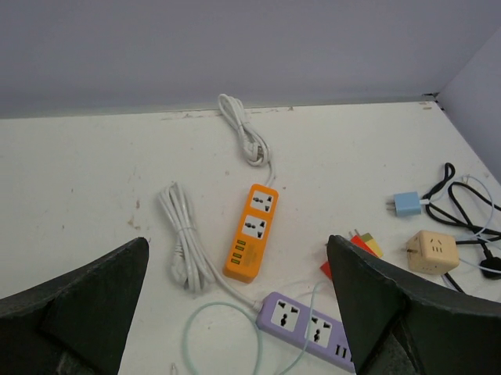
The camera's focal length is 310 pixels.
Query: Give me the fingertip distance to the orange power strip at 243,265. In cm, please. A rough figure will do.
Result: The orange power strip at 243,265 is 30 cm away.
